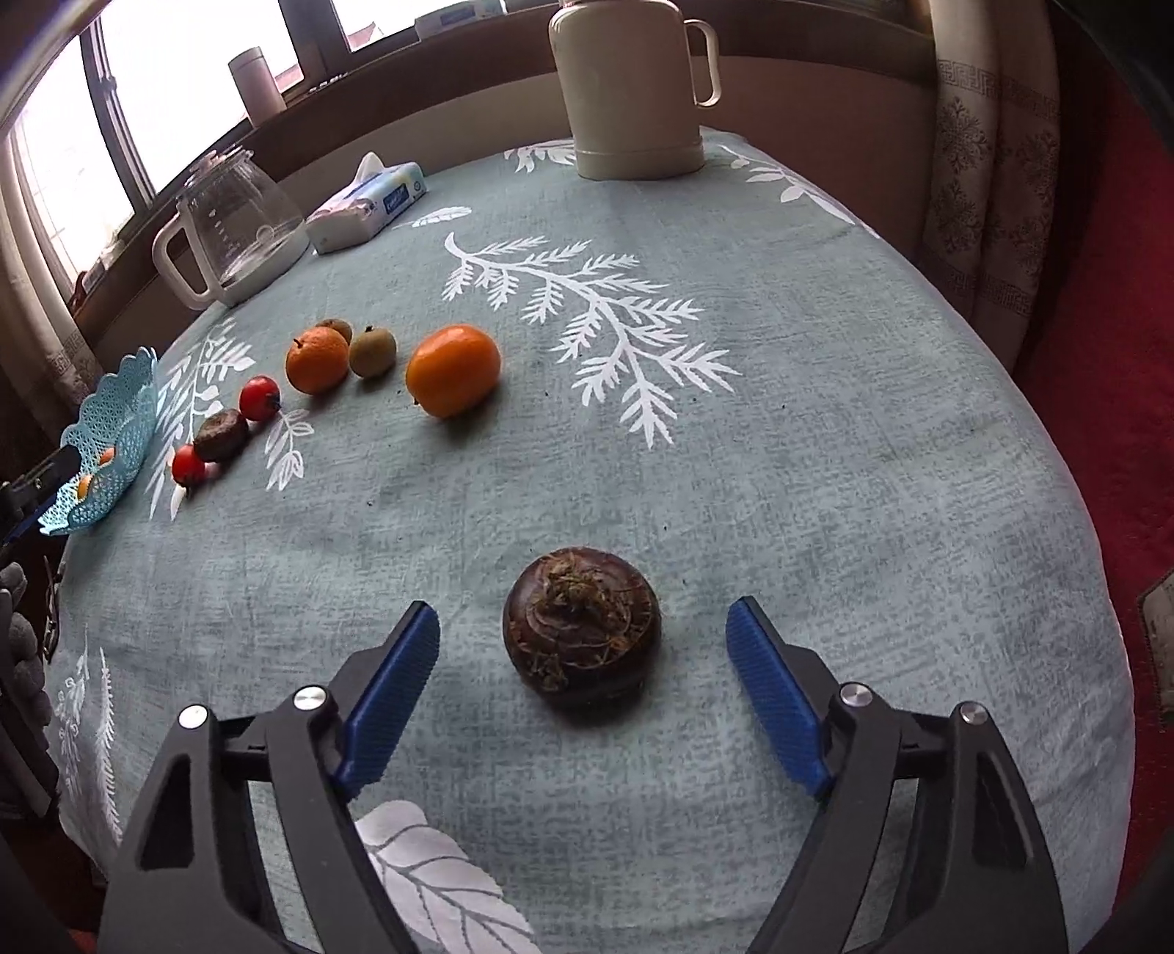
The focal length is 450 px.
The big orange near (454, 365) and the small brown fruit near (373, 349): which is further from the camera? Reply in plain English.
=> Looks like the small brown fruit.
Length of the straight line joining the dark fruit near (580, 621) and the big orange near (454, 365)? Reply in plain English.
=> About 11.6 cm.
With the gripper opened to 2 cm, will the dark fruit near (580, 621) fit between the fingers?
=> No.
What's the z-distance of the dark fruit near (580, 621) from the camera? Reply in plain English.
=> It's about 10.5 cm away.
